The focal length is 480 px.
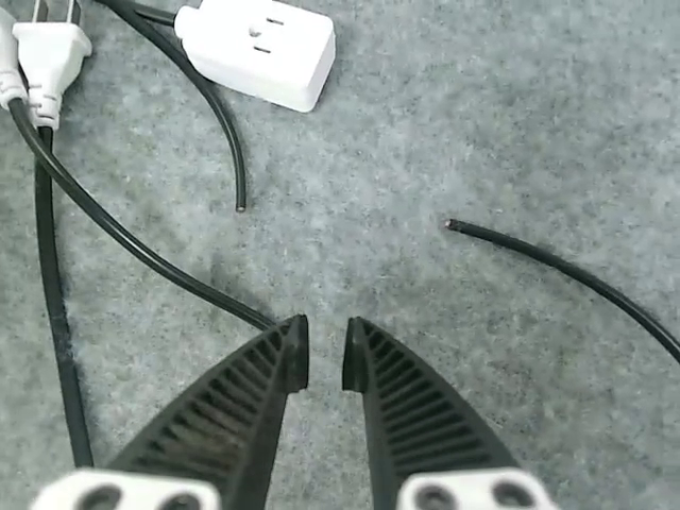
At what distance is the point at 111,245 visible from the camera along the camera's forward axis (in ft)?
0.574

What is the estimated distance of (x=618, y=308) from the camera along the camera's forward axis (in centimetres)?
17.5

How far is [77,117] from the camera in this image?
18.3 cm

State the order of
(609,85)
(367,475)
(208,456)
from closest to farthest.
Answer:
(208,456) → (367,475) → (609,85)

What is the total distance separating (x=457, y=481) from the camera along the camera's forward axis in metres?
0.075

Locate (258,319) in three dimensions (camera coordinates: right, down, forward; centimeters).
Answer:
(-2.7, 2.4, 16.9)

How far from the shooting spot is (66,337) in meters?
0.168

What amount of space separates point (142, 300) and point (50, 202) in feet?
0.159

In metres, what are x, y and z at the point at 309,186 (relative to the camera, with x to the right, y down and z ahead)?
(-0.009, -0.024, 0.180)

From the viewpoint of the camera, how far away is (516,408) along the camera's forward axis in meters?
0.169

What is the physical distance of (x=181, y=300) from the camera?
17.2cm

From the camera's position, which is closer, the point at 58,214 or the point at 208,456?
the point at 208,456

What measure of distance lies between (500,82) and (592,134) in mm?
40

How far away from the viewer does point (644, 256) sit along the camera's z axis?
17.8 centimetres

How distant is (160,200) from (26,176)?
0.165 ft

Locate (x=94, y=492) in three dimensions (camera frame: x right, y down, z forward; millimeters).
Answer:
(-36, 36, 72)

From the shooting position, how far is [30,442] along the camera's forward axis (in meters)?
0.163

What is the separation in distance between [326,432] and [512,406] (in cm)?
6.5

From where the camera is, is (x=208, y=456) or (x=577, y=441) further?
(x=577, y=441)

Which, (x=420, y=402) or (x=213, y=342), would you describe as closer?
(x=420, y=402)

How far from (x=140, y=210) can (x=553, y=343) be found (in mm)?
156

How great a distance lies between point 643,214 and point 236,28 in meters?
0.163

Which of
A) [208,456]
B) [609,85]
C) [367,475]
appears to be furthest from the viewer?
[609,85]
